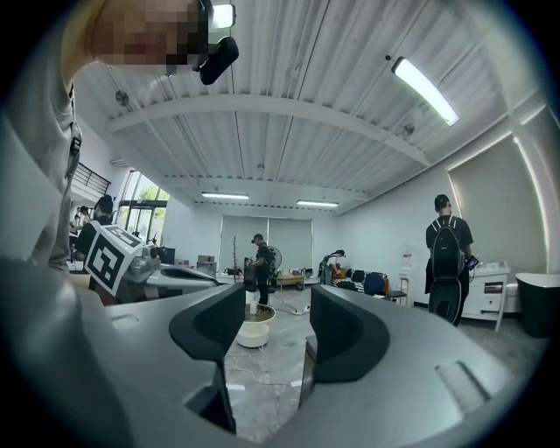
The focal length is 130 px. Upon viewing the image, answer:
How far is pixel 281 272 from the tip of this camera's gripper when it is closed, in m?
4.590

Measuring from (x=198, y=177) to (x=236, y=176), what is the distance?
36.09 inches

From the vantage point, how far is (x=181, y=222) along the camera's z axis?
4.175 metres

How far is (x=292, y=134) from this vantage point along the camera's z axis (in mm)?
1655

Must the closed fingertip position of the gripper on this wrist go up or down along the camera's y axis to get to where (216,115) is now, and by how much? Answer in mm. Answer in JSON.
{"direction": "up", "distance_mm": 1364}

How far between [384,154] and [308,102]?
1.653 m

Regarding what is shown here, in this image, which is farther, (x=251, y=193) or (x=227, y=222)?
(x=227, y=222)

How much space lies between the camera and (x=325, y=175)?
263.8 centimetres

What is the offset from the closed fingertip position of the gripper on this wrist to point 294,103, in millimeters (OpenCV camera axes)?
(170, -1307, 1031)

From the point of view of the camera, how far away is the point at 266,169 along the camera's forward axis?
2.504 meters

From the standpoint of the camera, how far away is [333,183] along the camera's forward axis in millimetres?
2938

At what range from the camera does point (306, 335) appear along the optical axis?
5.074ft

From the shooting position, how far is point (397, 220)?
2438 millimetres

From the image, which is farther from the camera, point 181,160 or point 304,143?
point 181,160

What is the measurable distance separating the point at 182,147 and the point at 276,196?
261.9 centimetres

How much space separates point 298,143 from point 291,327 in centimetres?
290.2

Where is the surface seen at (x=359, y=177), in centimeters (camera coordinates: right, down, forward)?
(178.1, -96.2, 259.8)

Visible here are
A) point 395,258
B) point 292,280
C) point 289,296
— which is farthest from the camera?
point 292,280

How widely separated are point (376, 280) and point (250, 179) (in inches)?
128.38

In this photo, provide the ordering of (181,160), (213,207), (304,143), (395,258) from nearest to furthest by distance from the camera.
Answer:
(304,143) < (181,160) < (395,258) < (213,207)

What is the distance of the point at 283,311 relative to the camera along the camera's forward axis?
94.23 inches

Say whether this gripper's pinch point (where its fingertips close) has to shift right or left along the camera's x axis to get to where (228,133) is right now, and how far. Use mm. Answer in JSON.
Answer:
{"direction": "left", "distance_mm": 707}

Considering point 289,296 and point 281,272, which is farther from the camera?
point 281,272

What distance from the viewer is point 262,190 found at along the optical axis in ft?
11.285

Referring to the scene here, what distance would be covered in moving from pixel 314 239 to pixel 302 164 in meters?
3.131

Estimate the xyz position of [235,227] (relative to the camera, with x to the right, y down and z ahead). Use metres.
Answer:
(-1.562, 0.244, 4.603)

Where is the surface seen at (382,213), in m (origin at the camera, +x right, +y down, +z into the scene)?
(2.671, -0.187, 2.886)
